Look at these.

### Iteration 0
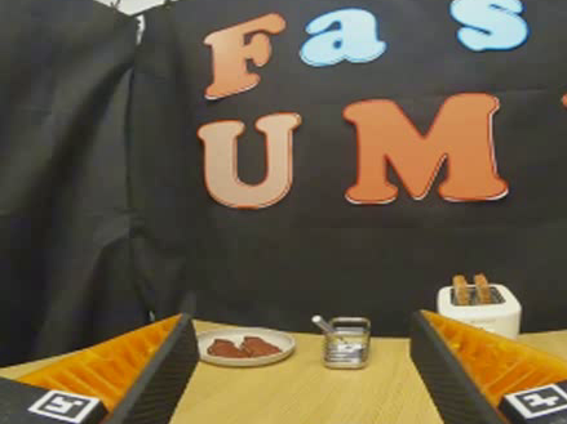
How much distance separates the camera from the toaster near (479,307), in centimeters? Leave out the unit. 64.8
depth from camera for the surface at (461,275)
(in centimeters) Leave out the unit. 96.3
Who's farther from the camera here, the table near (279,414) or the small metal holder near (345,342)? small metal holder

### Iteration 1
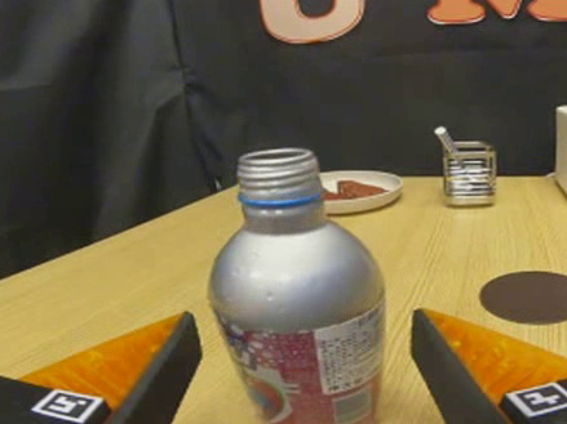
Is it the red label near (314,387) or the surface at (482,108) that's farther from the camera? surface at (482,108)
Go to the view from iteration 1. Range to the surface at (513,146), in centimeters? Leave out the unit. 86.0
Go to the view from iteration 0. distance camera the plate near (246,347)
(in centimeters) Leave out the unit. 91.0
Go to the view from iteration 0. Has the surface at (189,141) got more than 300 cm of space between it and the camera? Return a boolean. false
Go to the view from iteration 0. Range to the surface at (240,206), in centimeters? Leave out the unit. 128.2
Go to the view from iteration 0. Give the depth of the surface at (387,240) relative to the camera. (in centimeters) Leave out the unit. 106.3
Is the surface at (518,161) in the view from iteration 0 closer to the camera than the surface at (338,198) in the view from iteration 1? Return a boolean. false
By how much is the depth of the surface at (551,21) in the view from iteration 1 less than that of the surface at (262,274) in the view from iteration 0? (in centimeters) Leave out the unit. 52.9
